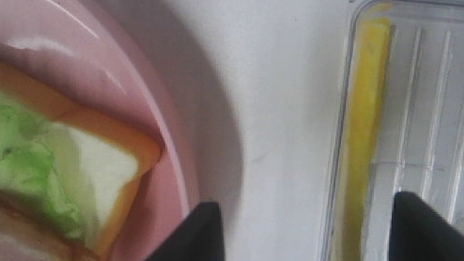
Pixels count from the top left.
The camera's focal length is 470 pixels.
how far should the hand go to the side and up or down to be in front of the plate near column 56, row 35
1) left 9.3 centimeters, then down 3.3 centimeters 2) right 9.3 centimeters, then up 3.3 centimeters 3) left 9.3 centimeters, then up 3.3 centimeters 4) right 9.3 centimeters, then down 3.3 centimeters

3) left 9.3 centimeters, then up 3.3 centimeters

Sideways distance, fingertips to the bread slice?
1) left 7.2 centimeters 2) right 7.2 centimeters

1) left 7.2 centimeters

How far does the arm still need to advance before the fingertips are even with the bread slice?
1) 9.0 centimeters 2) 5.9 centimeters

2) 5.9 centimeters

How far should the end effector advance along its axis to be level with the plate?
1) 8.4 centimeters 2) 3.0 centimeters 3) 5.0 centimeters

1) 8.4 centimeters

